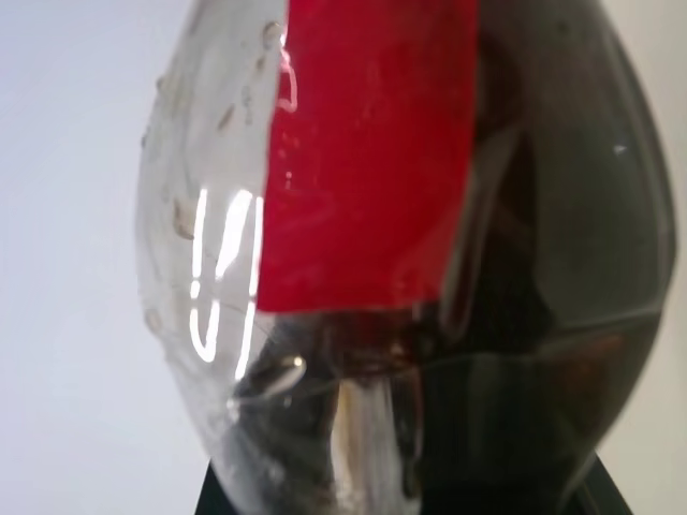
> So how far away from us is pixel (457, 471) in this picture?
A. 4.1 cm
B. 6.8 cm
B
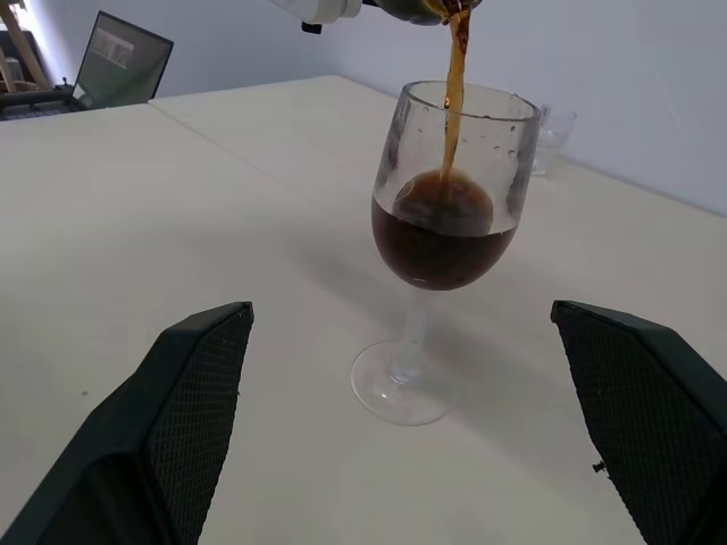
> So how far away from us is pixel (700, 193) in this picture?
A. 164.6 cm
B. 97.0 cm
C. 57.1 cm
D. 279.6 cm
C
